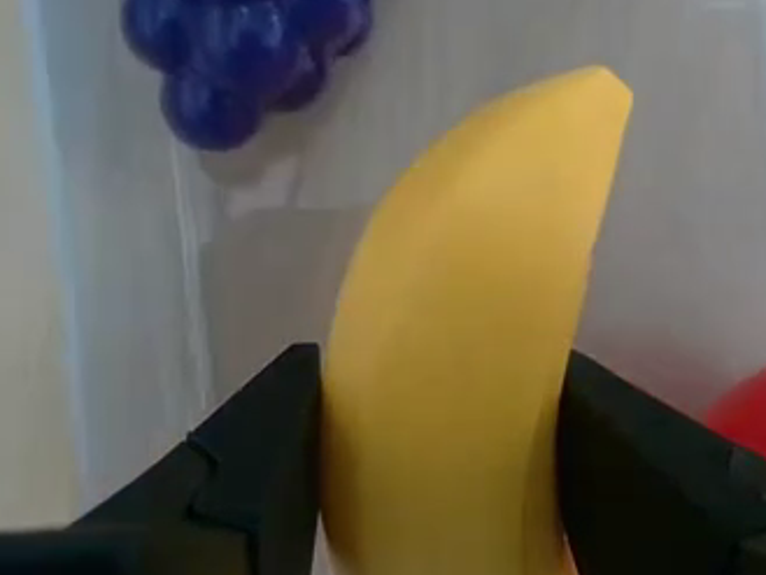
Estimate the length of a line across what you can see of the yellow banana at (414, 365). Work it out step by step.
True span ≈ 2.7 cm
Edge pixels: (327, 361), (562, 372)
Span in the image = √((562 - 327)² + (372 - 361)²) = 235 px
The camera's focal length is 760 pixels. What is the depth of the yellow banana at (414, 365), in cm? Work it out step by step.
Depth = focal length · true span / span in the image = 760 · 2.7 / 235 = 8.7 cm
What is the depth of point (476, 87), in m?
0.141
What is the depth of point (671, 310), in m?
0.146
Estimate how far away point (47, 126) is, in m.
0.129
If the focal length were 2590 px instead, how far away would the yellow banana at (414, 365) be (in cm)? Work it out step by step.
Depth = focal length · true span / span in the image = 2590 · 2.7 / 235 = 29.8 cm
